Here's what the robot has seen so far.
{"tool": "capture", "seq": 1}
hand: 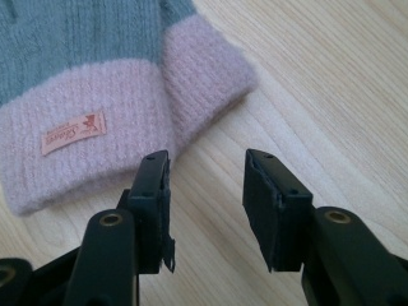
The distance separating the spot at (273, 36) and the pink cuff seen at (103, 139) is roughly 0.114 metres.
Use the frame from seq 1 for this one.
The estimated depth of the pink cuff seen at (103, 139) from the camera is 0.111 metres.
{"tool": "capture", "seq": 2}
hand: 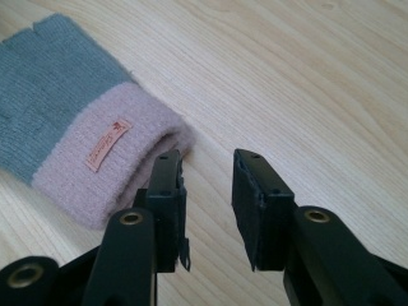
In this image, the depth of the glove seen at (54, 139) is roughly 0.161 metres.
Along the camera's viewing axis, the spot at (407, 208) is 0.187 metres out.
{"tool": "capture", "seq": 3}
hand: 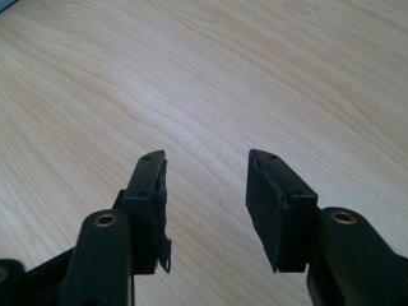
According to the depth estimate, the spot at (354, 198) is 0.197 metres from the camera.
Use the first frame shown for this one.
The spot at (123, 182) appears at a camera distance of 0.137 metres.
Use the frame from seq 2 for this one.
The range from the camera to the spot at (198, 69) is 0.211 metres.
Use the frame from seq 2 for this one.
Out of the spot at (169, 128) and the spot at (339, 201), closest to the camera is the spot at (169, 128).
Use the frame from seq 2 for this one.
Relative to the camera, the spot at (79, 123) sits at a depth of 0.153 metres.
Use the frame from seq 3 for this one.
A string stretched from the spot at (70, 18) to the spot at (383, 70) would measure 0.292 metres.
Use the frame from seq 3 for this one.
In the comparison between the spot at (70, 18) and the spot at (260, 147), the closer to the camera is the spot at (260, 147).
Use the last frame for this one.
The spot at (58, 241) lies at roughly 0.178 metres from the camera.
